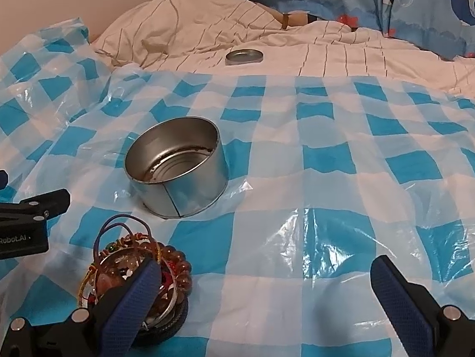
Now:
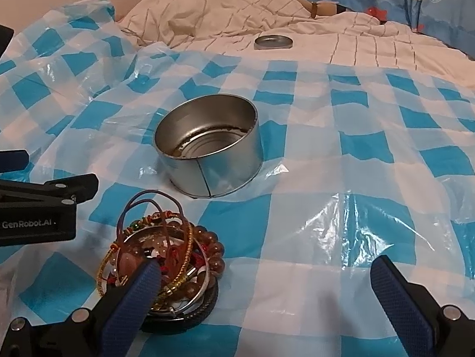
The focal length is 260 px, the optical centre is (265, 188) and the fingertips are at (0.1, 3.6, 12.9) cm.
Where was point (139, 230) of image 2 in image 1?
[114, 252]
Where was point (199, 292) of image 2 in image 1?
[168, 308]
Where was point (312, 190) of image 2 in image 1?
[274, 207]
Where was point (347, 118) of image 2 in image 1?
[311, 132]
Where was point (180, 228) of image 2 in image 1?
[150, 249]
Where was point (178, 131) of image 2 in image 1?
[148, 154]
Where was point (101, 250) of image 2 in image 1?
[81, 271]
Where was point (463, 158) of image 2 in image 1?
[430, 162]
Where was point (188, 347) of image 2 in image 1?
out of view
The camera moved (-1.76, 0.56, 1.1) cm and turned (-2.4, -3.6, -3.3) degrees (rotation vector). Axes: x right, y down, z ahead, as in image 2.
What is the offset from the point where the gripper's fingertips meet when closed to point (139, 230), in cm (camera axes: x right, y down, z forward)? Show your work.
In image 1: (114, 252)
Lens distortion: too large to triangulate
Depth ≈ 17.5 cm
Right of the camera ≈ -9.4 cm
Down from the camera ≈ 3.1 cm
Offset = (right, down, depth) − fingertips = (-9.4, 3.1, 17.5) − (0.1, 3.6, 12.9) = (-9.5, -0.5, 4.6) cm
Would closing now pinch that exact spot? no
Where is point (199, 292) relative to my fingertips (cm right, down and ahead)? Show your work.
In image 1: (168, 308)
Lens distortion: too large to triangulate
Depth ≈ 14.1 cm
Right of the camera ≈ -3.9 cm
Down from the camera ≈ 6.1 cm
Offset = (right, down, depth) − fingertips = (-3.9, 6.1, 14.1) − (0.1, 3.6, 12.9) = (-4.0, 2.5, 1.2) cm
Would closing now pinch that exact spot? no
